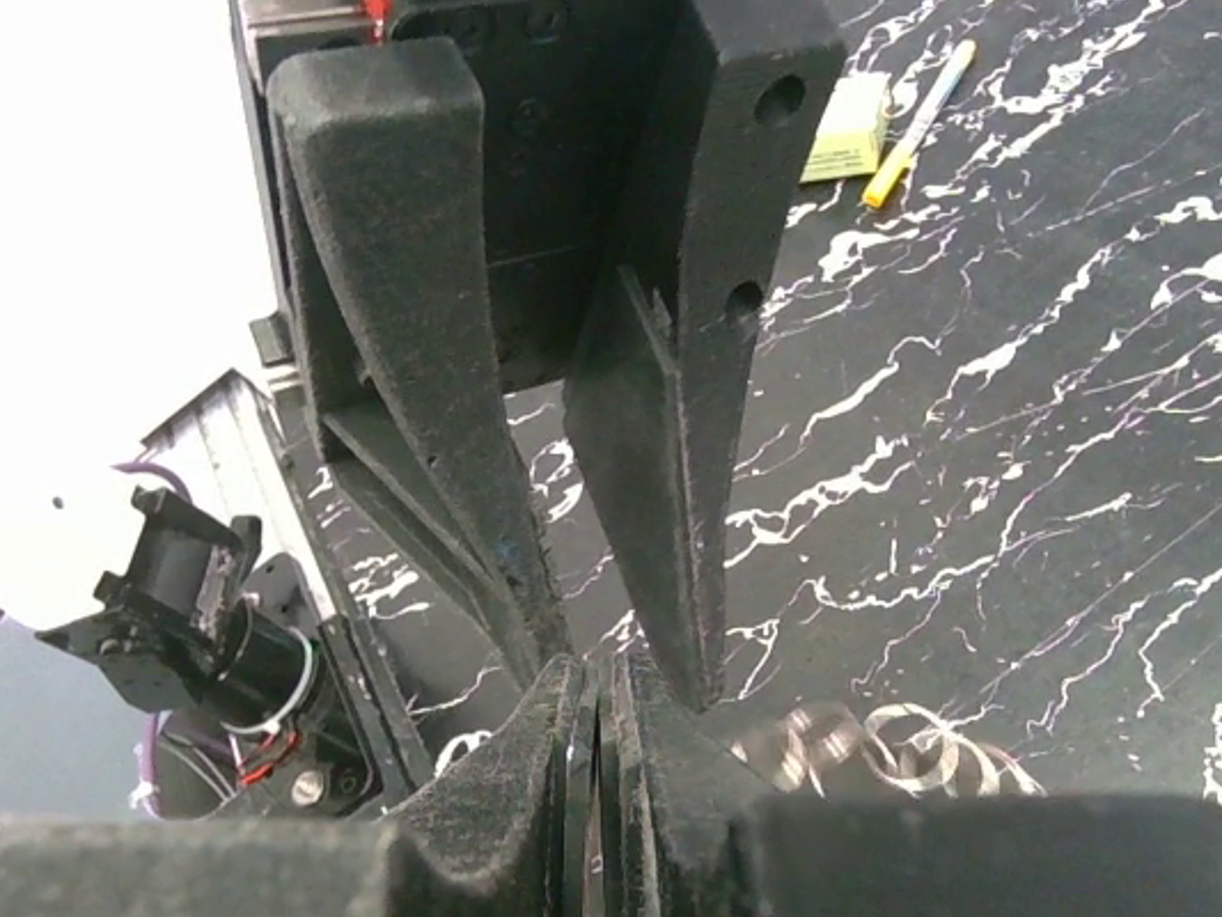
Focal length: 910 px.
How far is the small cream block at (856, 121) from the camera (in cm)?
52.2
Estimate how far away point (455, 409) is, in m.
0.131
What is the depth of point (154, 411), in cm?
71.5
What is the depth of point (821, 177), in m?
0.556
